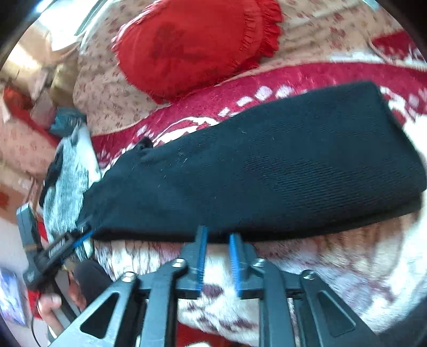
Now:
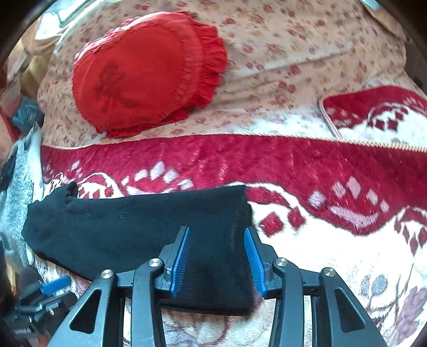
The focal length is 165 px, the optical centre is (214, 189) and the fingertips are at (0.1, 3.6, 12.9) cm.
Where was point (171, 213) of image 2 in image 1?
[314, 108]
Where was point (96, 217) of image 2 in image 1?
[195, 151]
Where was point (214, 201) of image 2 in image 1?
[355, 91]
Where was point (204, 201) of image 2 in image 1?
[345, 93]
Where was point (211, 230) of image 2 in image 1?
[365, 111]
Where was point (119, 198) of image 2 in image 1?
[230, 119]
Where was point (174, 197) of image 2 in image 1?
[309, 96]
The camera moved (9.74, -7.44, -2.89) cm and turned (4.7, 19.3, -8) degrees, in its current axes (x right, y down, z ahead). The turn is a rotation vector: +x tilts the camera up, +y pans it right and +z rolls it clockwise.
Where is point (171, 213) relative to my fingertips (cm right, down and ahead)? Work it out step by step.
Match in image 1: (314, 108)
Lens distortion: too large to triangulate
Estimated depth ~ 16.3 cm
Right of the camera ~ -4.4 cm
Down from the camera ~ 2.5 cm
Offset = (right, down, depth) - fingertips = (-4.4, 2.5, 16.3) - (0.1, 3.6, 12.9) = (-4.5, -1.1, 3.4) cm
Between the fingers? no
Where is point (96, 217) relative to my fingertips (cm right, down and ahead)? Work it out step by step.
Match in image 1: (195, 151)
Lens distortion: too large to triangulate
Estimated depth ~ 19.0 cm
Right of the camera ~ -16.9 cm
Down from the camera ~ 4.0 cm
Offset = (right, down, depth) - fingertips = (-16.9, 4.0, 19.0) - (0.1, 3.6, 12.9) = (-17.0, 0.4, 6.1) cm
Between the fingers? no
